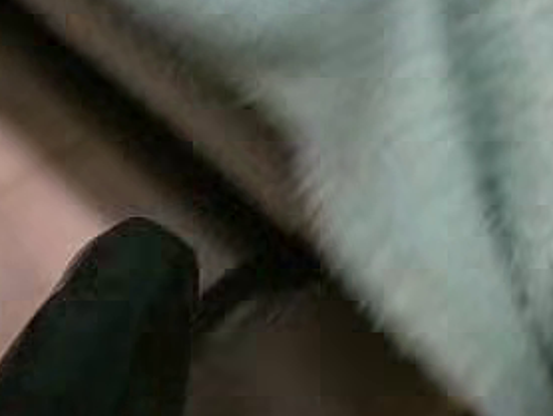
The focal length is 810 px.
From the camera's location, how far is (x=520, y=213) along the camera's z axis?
9.3 centimetres

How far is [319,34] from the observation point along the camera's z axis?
0.09 m

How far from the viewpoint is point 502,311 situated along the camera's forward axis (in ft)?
0.31

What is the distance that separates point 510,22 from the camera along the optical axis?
0.09m

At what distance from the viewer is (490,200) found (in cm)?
9.3

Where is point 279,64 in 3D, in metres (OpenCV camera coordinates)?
(0.000, -0.017, 0.099)

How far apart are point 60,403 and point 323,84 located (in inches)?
1.91

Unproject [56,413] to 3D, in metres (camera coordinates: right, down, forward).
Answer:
(-0.017, 0.016, 0.065)

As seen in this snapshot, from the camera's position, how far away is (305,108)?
0.323 feet

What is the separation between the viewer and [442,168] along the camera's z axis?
0.09 metres

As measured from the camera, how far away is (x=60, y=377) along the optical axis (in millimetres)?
68

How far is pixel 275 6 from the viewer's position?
9.6 centimetres

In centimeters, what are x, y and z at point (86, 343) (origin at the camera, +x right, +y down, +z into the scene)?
(-1.7, 1.2, 7.2)
